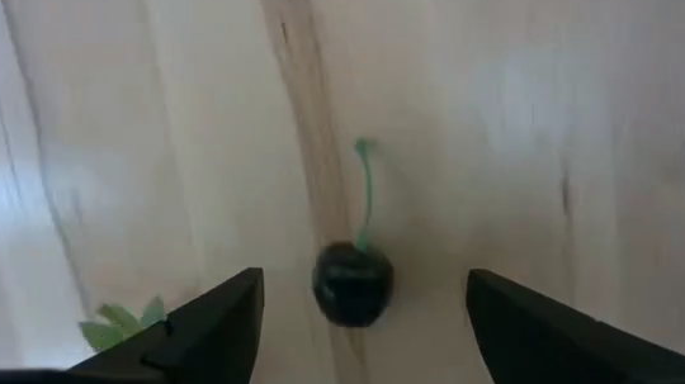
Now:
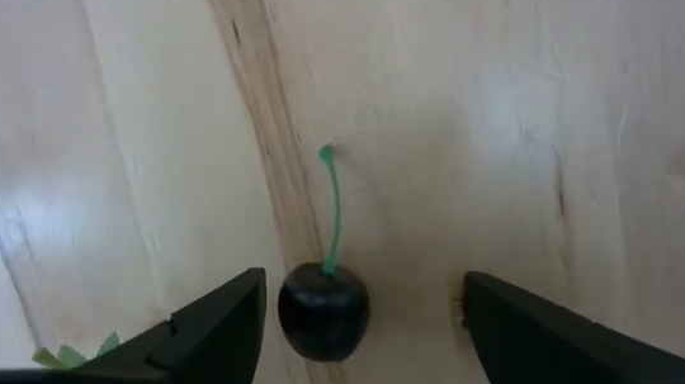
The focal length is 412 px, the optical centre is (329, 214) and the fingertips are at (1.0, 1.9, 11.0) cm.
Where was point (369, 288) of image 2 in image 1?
[394, 265]
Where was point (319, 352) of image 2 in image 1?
[343, 319]
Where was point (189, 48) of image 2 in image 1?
[240, 49]
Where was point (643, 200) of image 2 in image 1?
[636, 203]
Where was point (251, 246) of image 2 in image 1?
[284, 227]
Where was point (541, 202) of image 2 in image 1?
[548, 199]
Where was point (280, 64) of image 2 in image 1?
[323, 59]
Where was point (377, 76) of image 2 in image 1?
[410, 76]
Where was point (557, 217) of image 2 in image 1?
[561, 213]
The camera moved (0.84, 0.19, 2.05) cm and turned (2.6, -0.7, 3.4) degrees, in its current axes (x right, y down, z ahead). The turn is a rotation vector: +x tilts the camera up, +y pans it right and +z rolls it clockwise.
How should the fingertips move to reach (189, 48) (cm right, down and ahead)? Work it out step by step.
Same point in image 1: (240, 49)
Lens distortion: small
Corrected for the turn = (240, 49) rotated by (-2.6, 0.7, -3.4) degrees = (238, 76)
Parallax in x = 238 - 189 = 49 px
Pixels from centre = 238 - 329 = -91 px
Depth = (focal length * move right - pixels from centre * move ahead) / parallax = (412 * 0.84 - (-91) * 2.05) / 49 = (346.08 - (-186.55)) / 49 = 532.63 / 49 = 10.9 cm
Right of the camera = (x - centre x) * depth / focal length = (189 - 329) * 10.9 / 412 = -3.7 cm
Down from the camera = (y - centre y) * depth / focal length = (48 - 214) * 10.9 / 412 = -4.4 cm
Offset = (right, down, depth) - fingertips = (-3.7, -4.4, 10.9) - (1.0, 1.9, 11.0) = (-4.7, -6.3, -0.1) cm
Between the fingers? no
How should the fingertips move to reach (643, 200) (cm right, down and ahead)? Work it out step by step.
Same point in image 1: (636, 203)
Lens distortion: small
Corrected for the turn = (636, 203) rotated by (-2.6, 0.7, -3.4) degrees = (643, 203)
Parallax in y = 203 - 200 = 3 px, too small to triangulate
Depth ~ 9.6 cm
Right of the camera = (x - centre x) * depth / focal length = (643 - 329) * 9.6 / 412 = 7.3 cm
Down from the camera = (y - centre y) * depth / focal length = (200 - 214) * 9.6 / 412 = -0.3 cm
Offset = (right, down, depth) - fingertips = (7.3, -0.3, 9.6) - (1.0, 1.9, 11.0) = (6.3, -2.2, -1.4) cm
Between the fingers? no
